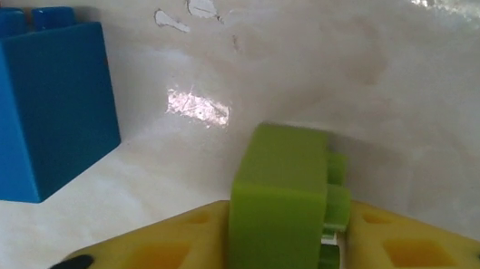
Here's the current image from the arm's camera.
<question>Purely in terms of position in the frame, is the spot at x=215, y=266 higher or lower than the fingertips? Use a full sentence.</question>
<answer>In the frame, the spot at x=215, y=266 appears lower than the fingertips.</answer>
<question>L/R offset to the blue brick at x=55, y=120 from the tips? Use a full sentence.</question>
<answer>Centering the tool tip on the blue brick at x=55, y=120 calls for a sideways translation of 5.6 cm left.</answer>
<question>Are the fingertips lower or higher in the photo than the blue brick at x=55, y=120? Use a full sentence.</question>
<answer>The fingertips are lower in the photo.</answer>
